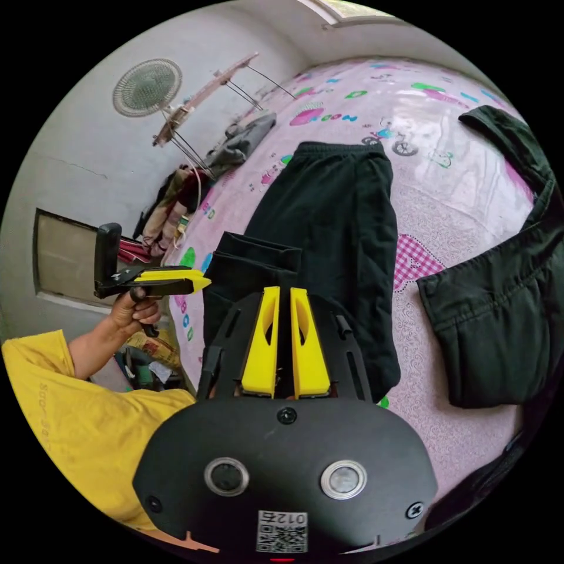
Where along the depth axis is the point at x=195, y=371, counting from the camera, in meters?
Around 0.385 meters.
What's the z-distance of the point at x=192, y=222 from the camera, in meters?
Around 0.633 meters.
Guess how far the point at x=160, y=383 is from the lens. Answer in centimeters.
Around 162.7 centimeters.
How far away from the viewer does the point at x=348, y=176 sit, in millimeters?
Around 212 millimeters.
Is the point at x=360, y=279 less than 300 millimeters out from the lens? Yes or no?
Yes.
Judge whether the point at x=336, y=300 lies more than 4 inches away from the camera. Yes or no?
Yes.
